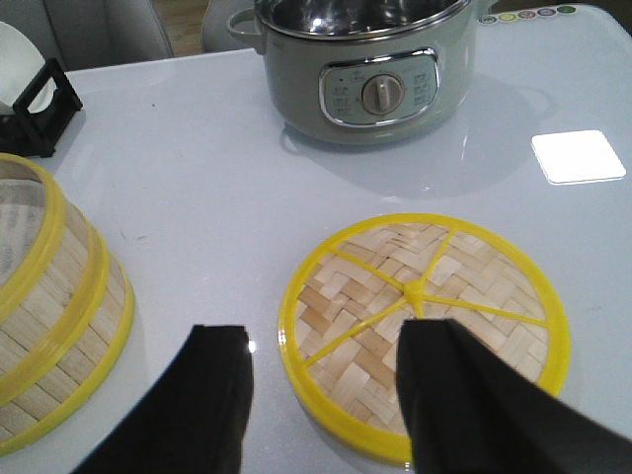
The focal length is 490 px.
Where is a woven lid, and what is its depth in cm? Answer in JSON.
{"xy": [391, 269], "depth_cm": 39.5}
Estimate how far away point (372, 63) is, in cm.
46.2
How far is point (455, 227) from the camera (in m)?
0.44
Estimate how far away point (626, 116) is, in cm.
54.2
